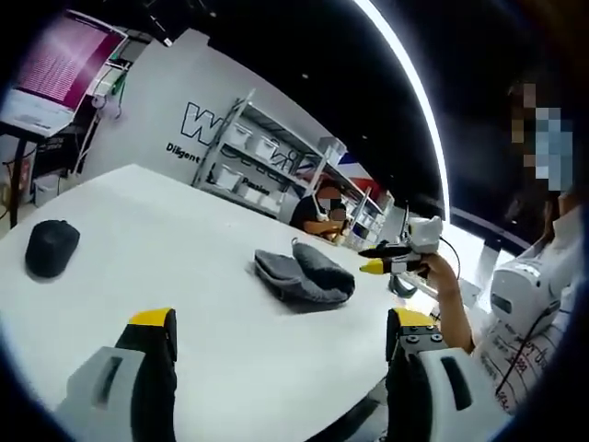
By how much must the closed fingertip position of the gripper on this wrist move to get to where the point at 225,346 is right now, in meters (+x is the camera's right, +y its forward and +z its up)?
(-0.064, 0.042, -0.080)

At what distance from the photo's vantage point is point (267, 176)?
10.166 ft

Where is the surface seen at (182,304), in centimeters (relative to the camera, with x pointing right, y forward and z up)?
(-12.7, 19.2, -9.7)

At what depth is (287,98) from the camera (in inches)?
116.89

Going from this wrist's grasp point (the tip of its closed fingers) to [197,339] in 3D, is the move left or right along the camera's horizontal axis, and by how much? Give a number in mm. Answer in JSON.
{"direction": "left", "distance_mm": 90}

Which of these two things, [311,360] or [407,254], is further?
[407,254]

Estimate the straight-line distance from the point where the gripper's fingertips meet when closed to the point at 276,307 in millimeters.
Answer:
196

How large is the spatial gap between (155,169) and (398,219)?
6.25 meters

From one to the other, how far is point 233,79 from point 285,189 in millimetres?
2093

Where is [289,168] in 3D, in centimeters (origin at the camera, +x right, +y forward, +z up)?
(0.8, 343.3, 99.3)

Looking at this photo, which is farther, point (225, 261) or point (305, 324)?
point (225, 261)

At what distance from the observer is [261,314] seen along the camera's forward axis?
0.26 meters

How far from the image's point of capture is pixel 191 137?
2.22m

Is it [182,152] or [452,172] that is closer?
[182,152]

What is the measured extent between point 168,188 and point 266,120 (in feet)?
7.47

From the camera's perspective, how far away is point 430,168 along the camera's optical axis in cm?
330.7

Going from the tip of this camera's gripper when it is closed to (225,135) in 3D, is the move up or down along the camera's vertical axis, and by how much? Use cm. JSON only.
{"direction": "up", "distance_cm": 116.4}

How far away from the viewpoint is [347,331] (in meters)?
0.31

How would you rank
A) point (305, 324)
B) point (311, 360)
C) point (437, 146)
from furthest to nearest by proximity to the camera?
point (437, 146) > point (305, 324) > point (311, 360)

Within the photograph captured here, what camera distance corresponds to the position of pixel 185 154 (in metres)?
2.25

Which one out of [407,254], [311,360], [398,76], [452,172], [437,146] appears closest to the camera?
[311,360]

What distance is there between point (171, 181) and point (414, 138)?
3.78 meters

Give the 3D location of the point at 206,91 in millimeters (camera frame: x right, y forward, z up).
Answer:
(-1157, 2086, 1840)

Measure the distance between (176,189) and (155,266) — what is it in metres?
0.66

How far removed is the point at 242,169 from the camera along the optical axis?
110.20 inches

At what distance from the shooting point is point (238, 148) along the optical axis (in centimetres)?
225.1

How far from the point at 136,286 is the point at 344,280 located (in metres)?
0.41
